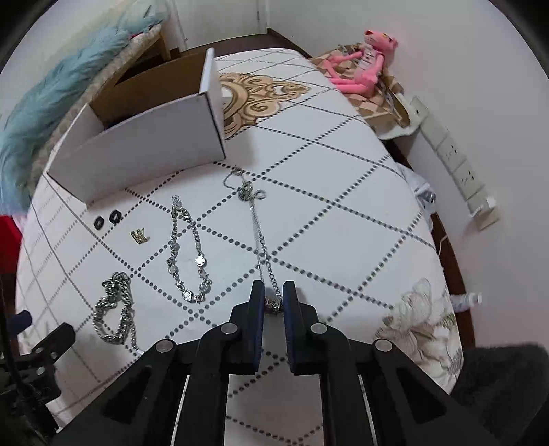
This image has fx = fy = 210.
Seen from the camera, the spot at (121, 325) lies at a depth of 12.3 cm.
The camera is separated from the spot at (277, 168) by 17.0 cm.
The range from the camera to the spot at (338, 317) is 12.3 cm.
